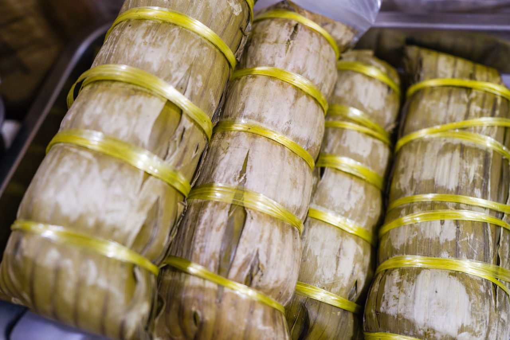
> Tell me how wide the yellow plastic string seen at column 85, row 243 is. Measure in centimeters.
About 0.6 centimeters, judging by the image.
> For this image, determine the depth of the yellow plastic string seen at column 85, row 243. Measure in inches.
Maybe 9.3 inches.
